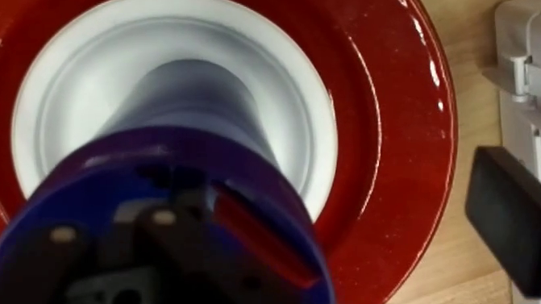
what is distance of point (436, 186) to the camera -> That's 11.2 inches.
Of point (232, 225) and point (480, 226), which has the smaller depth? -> It's point (232, 225).
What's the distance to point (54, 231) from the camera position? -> About 4.2 inches.
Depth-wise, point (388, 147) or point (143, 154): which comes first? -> It looks like point (143, 154) is nearer.
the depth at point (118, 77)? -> 10.6 inches, roughly.
